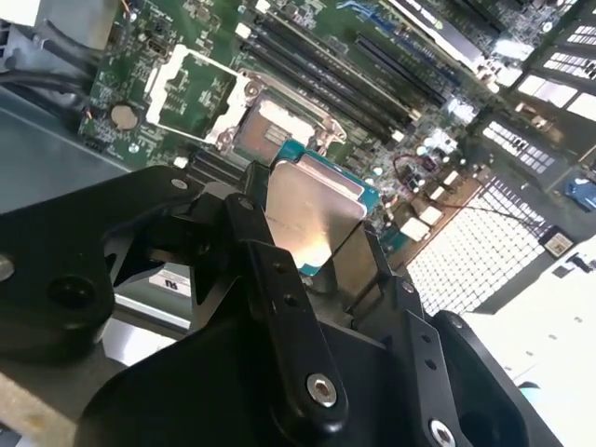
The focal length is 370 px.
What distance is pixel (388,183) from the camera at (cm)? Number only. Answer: 34
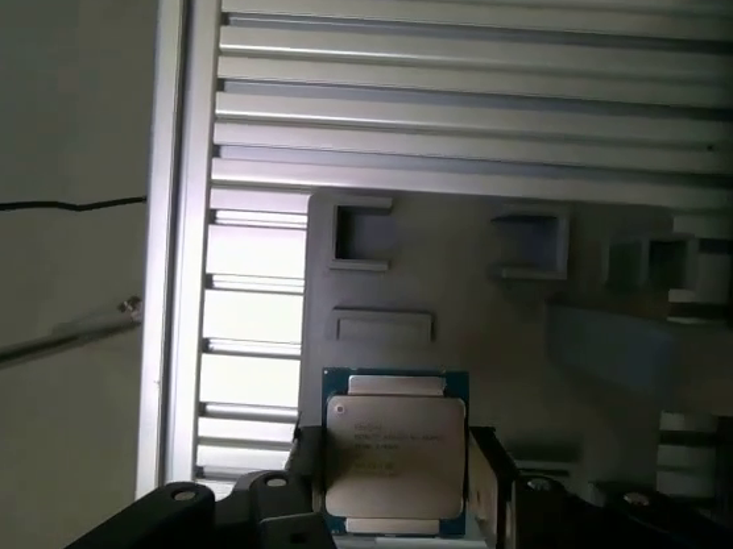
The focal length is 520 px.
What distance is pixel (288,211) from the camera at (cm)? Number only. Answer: 32
